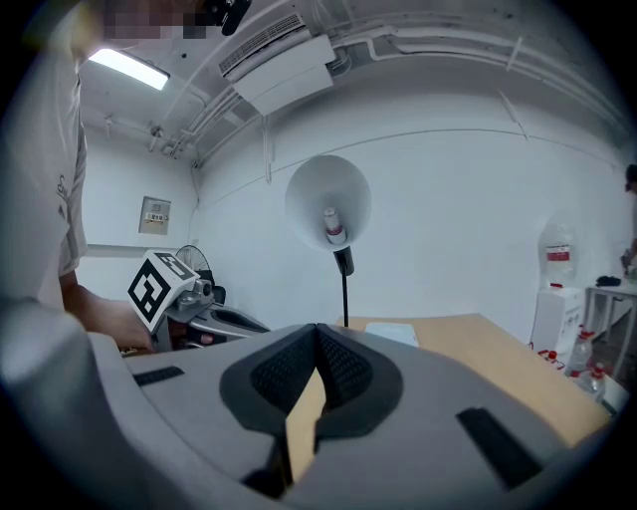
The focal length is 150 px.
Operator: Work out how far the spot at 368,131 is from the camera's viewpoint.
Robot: approximately 1.050 meters
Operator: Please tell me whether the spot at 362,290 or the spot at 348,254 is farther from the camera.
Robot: the spot at 362,290
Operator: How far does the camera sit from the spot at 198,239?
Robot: approximately 2.085 meters
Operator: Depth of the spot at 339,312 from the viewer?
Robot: approximately 1.109 meters
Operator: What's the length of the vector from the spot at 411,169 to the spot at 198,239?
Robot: approximately 2.944 meters
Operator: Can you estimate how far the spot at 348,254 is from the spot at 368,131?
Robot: approximately 1.287 meters
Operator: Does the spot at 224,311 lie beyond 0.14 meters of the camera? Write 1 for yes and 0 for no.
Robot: 1
